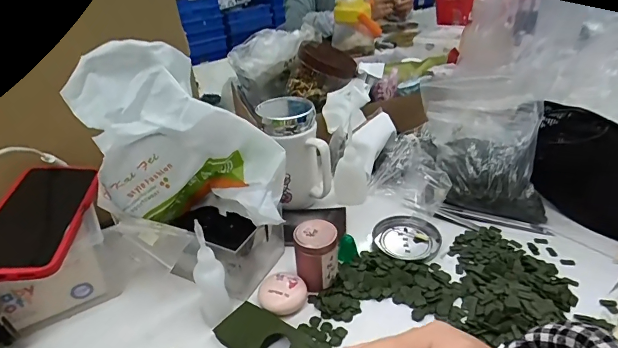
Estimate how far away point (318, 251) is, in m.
0.41
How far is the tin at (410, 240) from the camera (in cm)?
49.5
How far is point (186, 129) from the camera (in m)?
0.34
